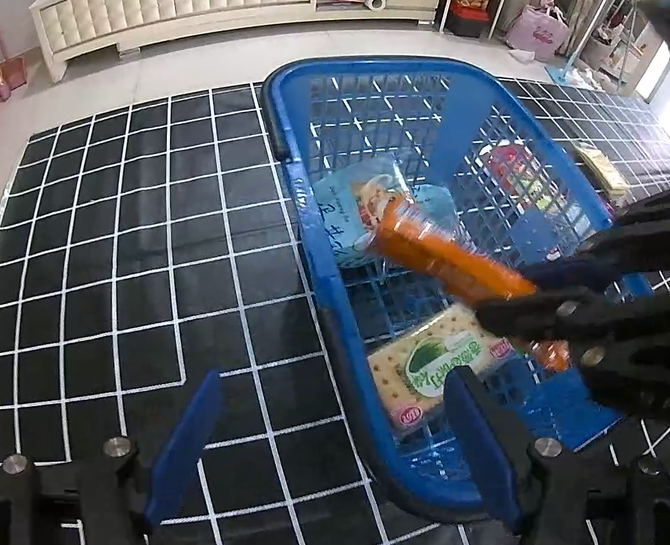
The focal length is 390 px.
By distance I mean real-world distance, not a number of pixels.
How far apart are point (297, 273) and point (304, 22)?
1581mm

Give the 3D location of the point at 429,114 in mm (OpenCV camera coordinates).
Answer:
(76, -126, 283)

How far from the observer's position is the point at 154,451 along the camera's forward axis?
2.87 inches

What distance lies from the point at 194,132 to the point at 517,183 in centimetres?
31.7

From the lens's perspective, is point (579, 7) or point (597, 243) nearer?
point (597, 243)

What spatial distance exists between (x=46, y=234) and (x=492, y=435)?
386mm

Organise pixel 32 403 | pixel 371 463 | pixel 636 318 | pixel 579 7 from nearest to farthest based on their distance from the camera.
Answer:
1. pixel 636 318
2. pixel 371 463
3. pixel 32 403
4. pixel 579 7

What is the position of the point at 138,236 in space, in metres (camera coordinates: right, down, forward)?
(-0.169, -0.031, 0.299)

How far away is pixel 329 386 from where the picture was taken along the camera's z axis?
0.831 feet

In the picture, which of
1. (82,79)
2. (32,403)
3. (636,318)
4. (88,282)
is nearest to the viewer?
(636,318)

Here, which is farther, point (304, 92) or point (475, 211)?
point (475, 211)

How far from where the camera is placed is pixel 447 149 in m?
0.305

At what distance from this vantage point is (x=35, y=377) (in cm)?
22.5

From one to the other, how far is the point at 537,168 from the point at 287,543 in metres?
0.294

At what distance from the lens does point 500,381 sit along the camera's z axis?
26.3cm

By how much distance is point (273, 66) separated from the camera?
3.957 feet

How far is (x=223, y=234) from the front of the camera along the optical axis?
30.8 centimetres

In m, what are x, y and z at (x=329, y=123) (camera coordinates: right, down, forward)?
(-0.004, -0.109, 0.267)

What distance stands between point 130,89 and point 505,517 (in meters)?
1.463

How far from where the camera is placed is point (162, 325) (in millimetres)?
263

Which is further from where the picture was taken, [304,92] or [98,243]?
[98,243]

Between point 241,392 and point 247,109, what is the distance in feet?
0.998

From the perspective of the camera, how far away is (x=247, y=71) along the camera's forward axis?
1179mm
